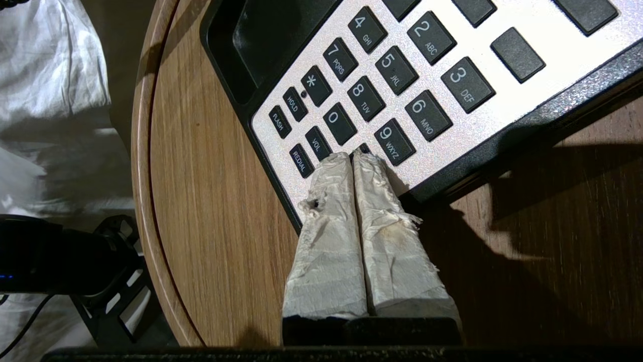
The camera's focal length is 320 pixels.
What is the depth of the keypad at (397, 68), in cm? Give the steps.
True span ≈ 1.0 cm
Endpoints: (384, 78), (408, 61)
Apparent span = √((408 - 384)² + (78 - 61)²) = 29 px
Depth = focal length × true span / apparent span = 320 × 1.0 / 29 = 11.0 cm
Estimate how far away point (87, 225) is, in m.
0.532
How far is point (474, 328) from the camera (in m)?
0.145
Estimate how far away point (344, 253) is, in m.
0.082
